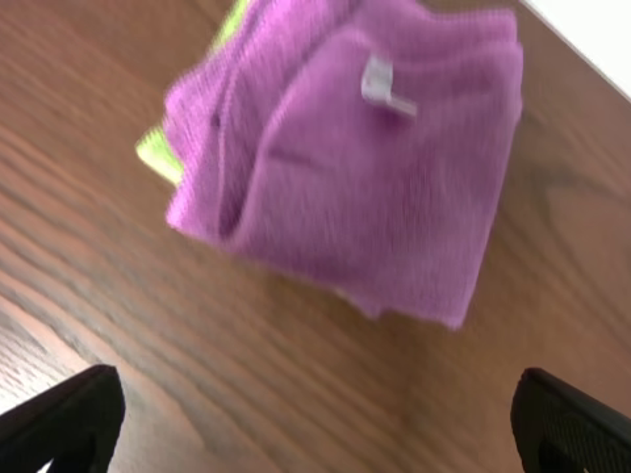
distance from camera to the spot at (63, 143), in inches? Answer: 8.6 in
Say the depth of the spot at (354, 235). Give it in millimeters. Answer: 178 mm
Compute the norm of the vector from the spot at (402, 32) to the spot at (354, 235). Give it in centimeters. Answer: 11.6 cm
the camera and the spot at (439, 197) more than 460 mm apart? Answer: No
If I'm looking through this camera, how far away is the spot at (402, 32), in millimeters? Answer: 219 mm
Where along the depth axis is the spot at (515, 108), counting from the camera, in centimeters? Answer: 20.7 cm
